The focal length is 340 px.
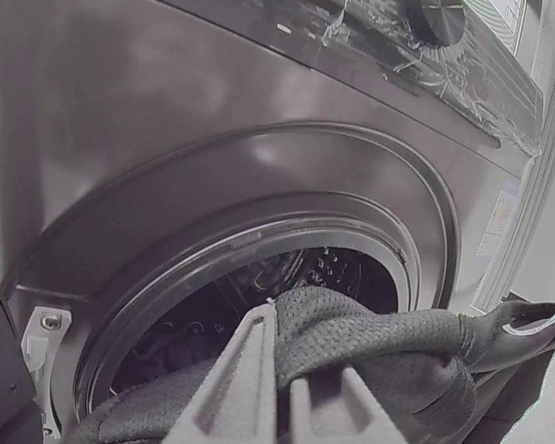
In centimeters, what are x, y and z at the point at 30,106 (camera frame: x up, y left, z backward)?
(4.7, 11.5, -12.8)

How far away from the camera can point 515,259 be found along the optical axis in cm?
196.3

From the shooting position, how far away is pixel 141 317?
0.206m

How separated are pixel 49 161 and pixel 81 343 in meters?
0.120

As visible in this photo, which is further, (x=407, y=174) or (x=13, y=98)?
(x=407, y=174)

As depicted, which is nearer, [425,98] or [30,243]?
[30,243]

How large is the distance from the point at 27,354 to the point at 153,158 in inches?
5.91

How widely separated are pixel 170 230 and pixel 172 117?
0.068 m

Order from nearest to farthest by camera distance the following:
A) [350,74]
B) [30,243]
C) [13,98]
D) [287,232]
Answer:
[13,98] → [30,243] → [350,74] → [287,232]

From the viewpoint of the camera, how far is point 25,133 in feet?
0.434

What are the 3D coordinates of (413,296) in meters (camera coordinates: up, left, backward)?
(-0.085, -0.145, -0.358)

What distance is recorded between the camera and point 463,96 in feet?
0.807

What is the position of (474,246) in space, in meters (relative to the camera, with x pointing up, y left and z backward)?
(-0.038, -0.229, -0.371)

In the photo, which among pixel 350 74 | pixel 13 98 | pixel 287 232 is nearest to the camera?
pixel 13 98

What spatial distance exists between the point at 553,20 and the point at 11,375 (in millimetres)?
2416

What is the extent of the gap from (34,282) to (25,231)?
34 mm

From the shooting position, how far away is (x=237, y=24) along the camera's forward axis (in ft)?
0.493

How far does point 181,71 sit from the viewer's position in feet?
0.494

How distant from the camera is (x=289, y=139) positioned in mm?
201

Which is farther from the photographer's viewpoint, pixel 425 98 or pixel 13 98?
pixel 425 98

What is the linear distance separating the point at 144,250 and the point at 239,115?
96mm

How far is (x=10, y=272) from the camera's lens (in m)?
0.158

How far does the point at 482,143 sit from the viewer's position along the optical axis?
0.297 meters
